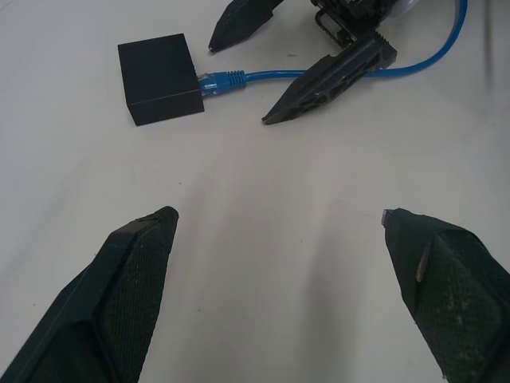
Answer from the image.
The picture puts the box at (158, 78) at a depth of 19.2 cm.
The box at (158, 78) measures 4.4 cm across.
